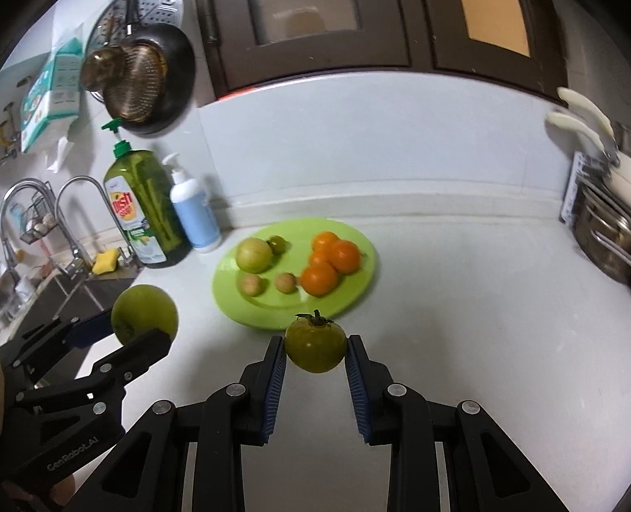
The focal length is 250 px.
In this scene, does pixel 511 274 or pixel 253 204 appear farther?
pixel 253 204

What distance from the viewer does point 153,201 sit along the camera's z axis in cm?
35.4

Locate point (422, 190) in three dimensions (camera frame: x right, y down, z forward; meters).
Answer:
(0.184, -0.116, 0.400)

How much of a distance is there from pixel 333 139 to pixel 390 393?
38.6cm

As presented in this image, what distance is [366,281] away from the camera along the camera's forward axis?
0.284 m

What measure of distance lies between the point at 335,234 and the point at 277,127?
0.670ft

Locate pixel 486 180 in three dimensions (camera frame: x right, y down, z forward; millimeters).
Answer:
(314, -145, 373)

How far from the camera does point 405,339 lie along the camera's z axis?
9.33 inches

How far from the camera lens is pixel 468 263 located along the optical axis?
308 millimetres

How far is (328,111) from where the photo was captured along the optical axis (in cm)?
35.0

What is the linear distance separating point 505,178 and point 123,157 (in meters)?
0.681

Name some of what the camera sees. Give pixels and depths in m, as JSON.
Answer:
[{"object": "small green tomato", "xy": [315, 345], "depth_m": 0.106}]

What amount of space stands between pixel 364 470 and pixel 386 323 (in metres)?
0.155

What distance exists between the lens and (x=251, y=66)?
359 mm

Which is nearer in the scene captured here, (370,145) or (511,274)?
(511,274)

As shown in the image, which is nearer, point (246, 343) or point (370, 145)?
point (246, 343)

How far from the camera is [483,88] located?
27.4 centimetres

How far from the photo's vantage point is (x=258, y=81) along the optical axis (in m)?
0.378
